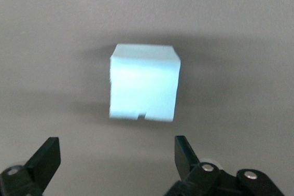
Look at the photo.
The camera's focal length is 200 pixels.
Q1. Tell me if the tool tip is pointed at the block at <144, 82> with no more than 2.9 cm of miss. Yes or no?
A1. no

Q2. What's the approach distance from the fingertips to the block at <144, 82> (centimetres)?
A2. 0.7

